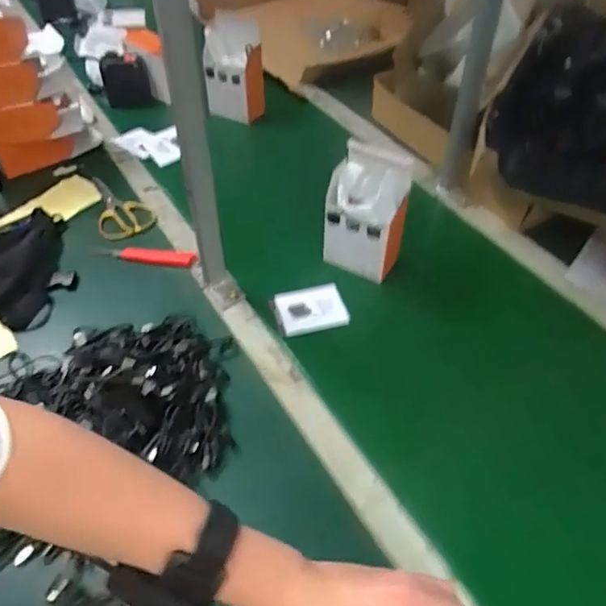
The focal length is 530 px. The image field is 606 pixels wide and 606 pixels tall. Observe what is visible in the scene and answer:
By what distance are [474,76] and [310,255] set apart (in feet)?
4.129

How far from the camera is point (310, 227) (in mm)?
1912

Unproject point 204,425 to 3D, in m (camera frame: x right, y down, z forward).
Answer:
(-0.108, 0.135, 0.585)

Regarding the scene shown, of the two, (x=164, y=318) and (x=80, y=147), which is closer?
(x=164, y=318)

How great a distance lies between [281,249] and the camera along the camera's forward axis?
1.968 metres

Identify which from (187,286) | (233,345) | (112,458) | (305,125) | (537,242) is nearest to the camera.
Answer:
(112,458)

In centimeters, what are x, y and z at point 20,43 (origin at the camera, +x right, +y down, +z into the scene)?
(-40.3, -37.0, 77.3)

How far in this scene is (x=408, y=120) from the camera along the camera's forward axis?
106.2cm

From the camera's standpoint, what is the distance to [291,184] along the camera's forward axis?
1.727 meters

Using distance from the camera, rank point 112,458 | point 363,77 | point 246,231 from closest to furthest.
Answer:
point 112,458
point 363,77
point 246,231

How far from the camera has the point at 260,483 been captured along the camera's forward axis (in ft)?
1.794

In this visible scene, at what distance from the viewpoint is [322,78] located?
4.029 feet

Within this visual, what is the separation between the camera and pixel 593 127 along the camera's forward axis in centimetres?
72.2

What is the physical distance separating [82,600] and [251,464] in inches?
7.54

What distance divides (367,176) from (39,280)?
19.23 inches

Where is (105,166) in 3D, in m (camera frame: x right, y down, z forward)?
(-0.354, -0.245, 0.967)

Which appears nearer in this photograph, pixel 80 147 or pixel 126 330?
pixel 126 330

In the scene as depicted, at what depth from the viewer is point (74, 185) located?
36.60 inches

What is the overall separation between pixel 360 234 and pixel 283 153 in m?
0.933

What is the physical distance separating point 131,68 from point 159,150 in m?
0.212

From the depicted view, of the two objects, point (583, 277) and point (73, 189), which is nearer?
point (583, 277)

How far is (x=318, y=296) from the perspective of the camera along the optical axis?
2.499ft

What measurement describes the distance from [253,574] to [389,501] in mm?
274
